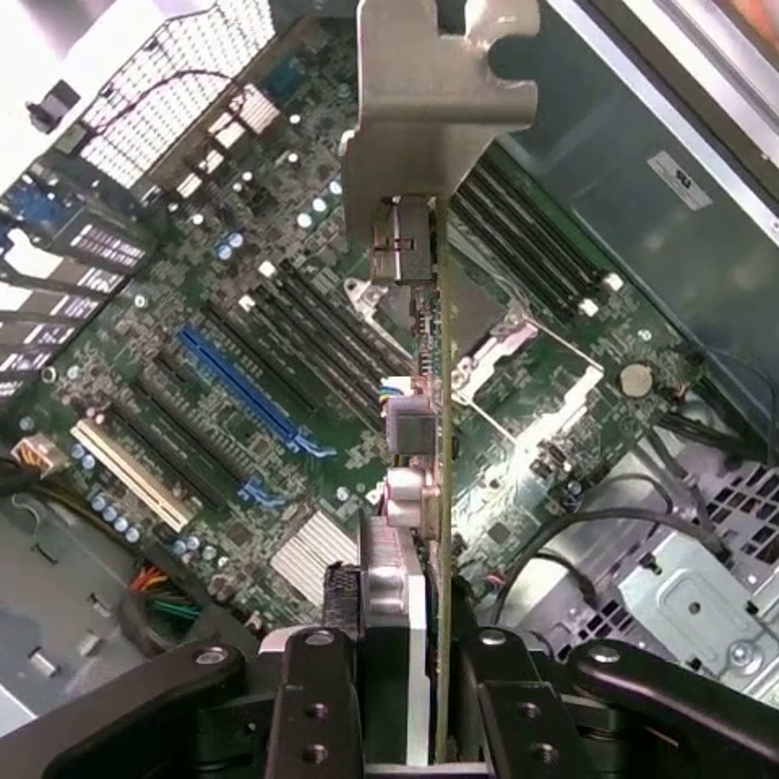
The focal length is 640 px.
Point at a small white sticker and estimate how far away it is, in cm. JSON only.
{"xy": [664, 166], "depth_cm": 25.8}
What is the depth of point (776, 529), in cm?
33.5
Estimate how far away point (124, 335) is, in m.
0.38
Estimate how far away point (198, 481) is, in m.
0.38
